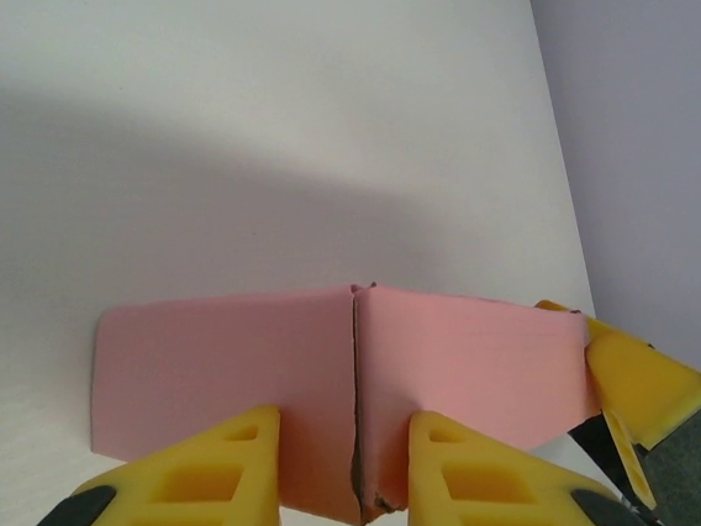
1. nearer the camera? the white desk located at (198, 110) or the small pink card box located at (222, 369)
the small pink card box
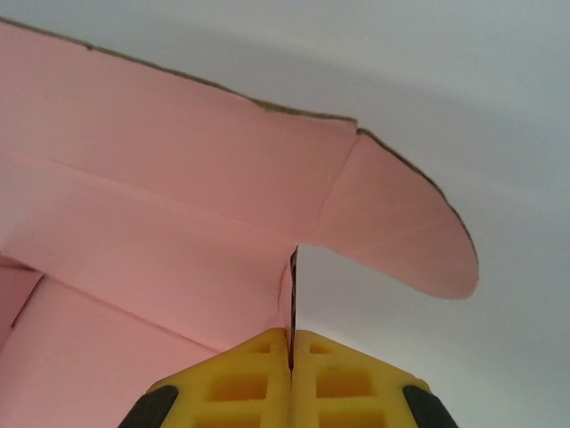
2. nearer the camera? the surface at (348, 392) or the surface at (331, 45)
the surface at (348, 392)
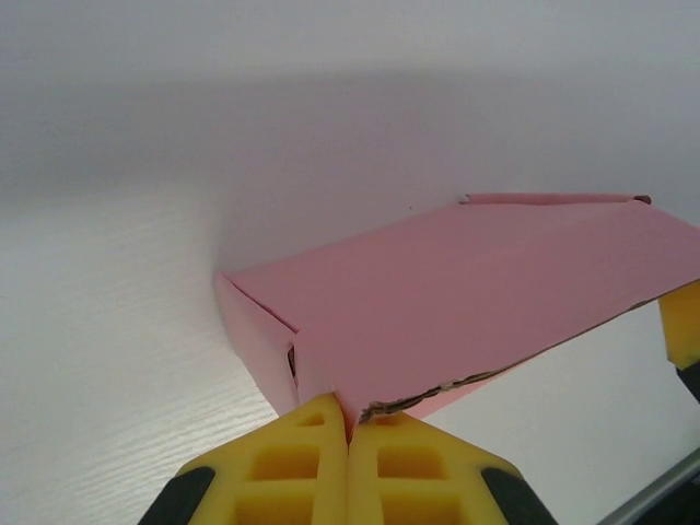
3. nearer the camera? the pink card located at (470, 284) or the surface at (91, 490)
the pink card located at (470, 284)
